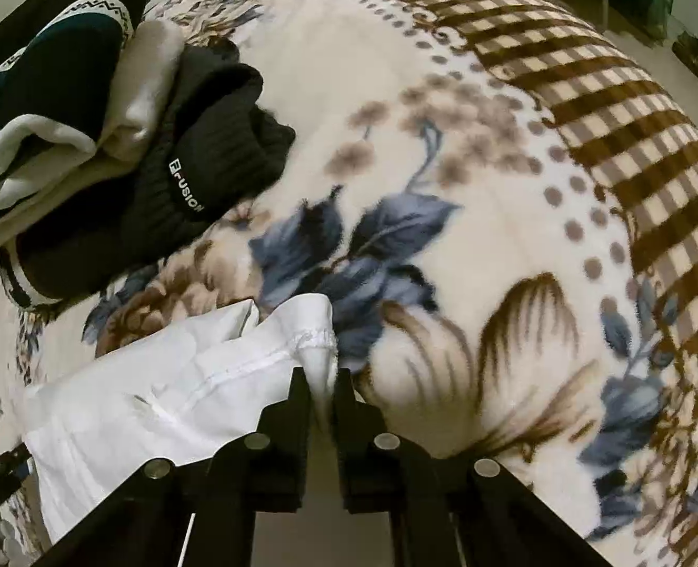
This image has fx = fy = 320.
**Need depth of the floral blanket at pixel (428, 110) from the camera. Give it in inches.**
7.1

**Give the 3D distance separating the surface at (351, 315) and the white garment at pixel (148, 399). Give it in inches.**
5.0

**How much is the distance from the floral blanket at pixel (428, 110) to the surface at (90, 232) (inches)?**
10.6

